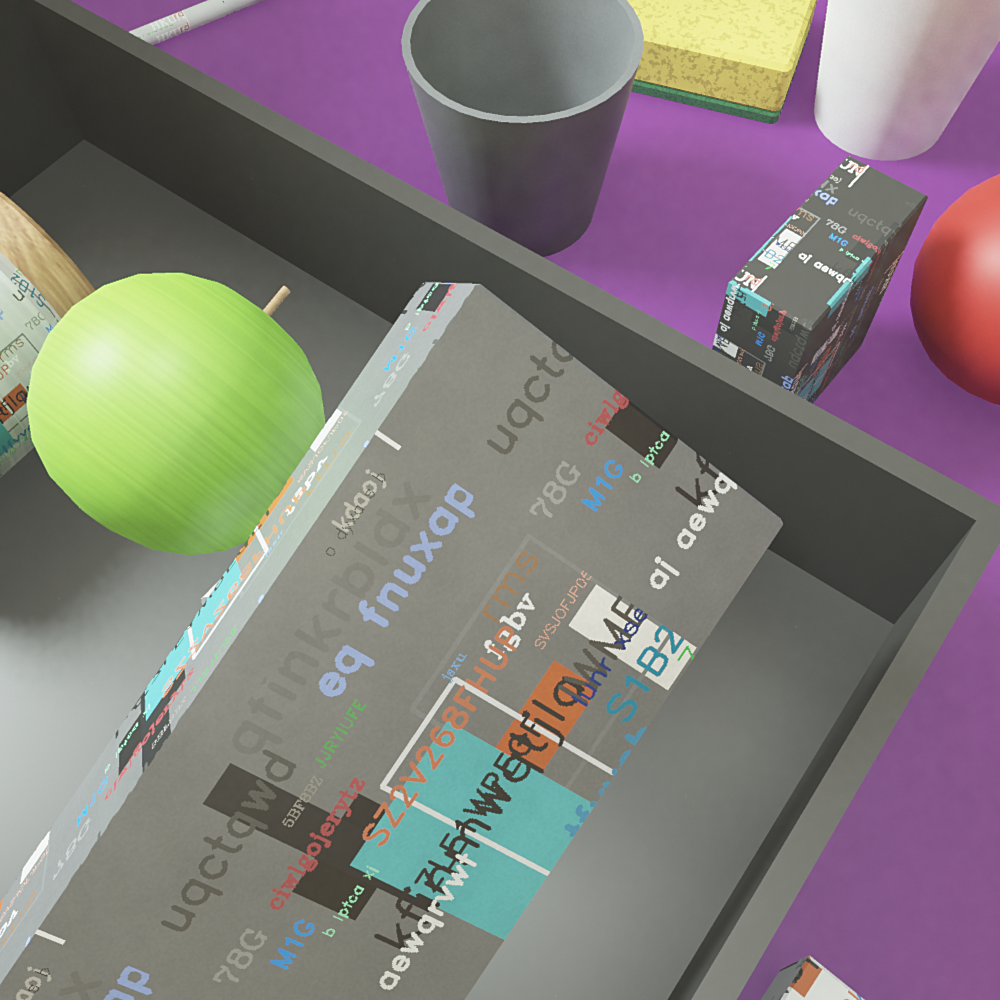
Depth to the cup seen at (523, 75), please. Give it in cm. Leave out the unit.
42.4

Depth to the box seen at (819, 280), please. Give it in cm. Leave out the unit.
31.9

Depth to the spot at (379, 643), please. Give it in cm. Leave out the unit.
20.3

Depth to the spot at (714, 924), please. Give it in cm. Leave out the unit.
29.6

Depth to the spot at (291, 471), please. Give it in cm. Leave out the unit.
27.8

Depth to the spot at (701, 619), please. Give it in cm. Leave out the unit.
22.5

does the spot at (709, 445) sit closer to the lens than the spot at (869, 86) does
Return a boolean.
True

